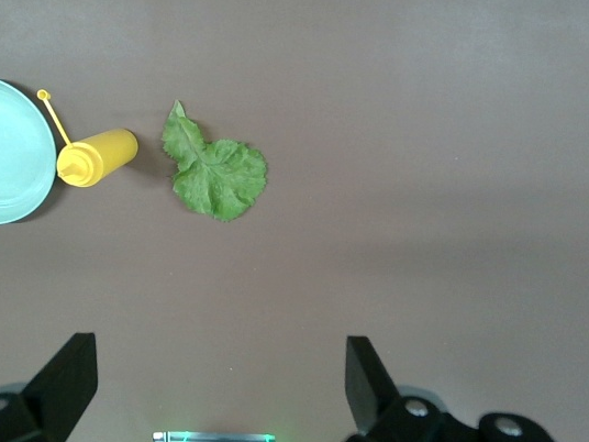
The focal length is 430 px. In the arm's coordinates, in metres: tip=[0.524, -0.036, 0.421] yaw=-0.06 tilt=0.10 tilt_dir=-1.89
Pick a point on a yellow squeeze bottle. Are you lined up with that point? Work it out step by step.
Yellow squeeze bottle: pixel (99, 158)
Where the gripper would land: (250, 171)
Offset right in the picture: about -0.151 m
Offset up in the picture: about 0.036 m
Picture right, in the arm's axes = (cos(yaw), sin(yaw)) = (cos(-0.06), sin(-0.06)) = (0.998, -0.060)
Picture up, in the arm's axes = (-sin(yaw), cos(yaw)) = (0.060, 0.998)
Move = offset right * picture right + offset up * picture up = -0.151 * (0.998, -0.060) + 0.036 * (0.060, 0.998) = (-0.149, 0.045) m
Goal = tip + move = (0.524, -0.036) + (-0.149, 0.045) = (0.375, 0.009) m
Length of the move = sqrt((-0.149)^2 + 0.045^2) = 0.156 m
Lined up (within 0.02 m)? 0.156 >= 0.02, so no
